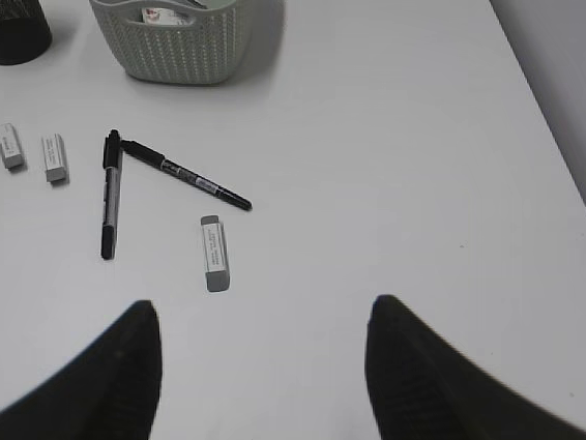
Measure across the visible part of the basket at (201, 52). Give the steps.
Actual size ≈ 13.5 cm
Edge pixels: (107, 42), (247, 42)
Size in the image = 247 − 107 = 140 px
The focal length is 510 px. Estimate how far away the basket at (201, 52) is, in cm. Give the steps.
Distance = focal length × actual size ÷ size in the image = 510 × 13.5 ÷ 140 = 49.2 cm
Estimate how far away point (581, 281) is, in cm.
38.7
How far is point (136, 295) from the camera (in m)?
0.382
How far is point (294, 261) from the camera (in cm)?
39.9
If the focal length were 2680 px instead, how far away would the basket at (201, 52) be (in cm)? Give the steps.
Distance = focal length × actual size ÷ size in the image = 2680 × 13.5 ÷ 140 = 258.4 cm
